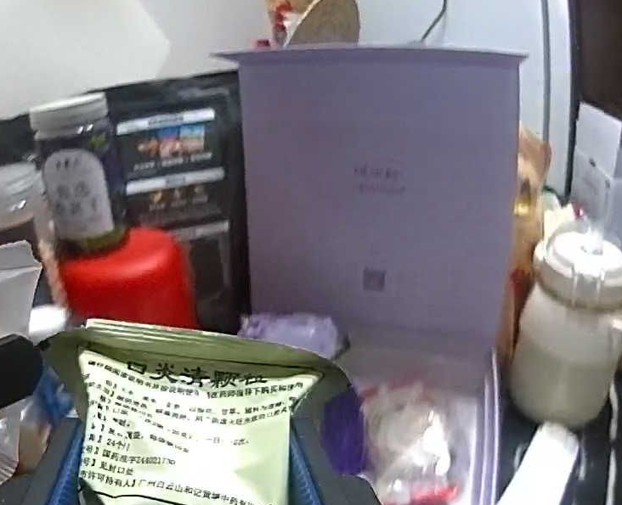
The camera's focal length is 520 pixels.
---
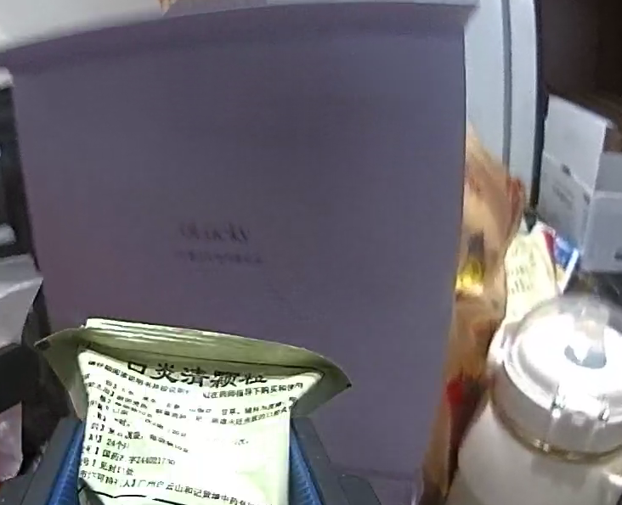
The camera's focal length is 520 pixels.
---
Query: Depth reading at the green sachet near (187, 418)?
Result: 11.0 cm
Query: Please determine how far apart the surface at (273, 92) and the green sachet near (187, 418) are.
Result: 14.6 cm
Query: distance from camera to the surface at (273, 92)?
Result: 21.2 cm
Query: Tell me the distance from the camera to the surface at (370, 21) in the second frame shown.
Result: 19.0 cm
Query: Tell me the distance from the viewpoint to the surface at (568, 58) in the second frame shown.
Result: 315.1 cm
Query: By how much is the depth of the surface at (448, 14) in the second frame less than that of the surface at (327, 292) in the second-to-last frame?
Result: 28.5 cm
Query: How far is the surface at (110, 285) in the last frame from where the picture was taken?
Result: 26.1 cm
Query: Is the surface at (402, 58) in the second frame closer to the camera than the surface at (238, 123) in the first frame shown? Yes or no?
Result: Yes
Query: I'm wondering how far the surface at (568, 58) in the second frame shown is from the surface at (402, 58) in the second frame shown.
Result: 368.0 cm
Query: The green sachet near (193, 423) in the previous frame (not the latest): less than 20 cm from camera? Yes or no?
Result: Yes
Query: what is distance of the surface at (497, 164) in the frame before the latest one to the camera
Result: 37.9 cm
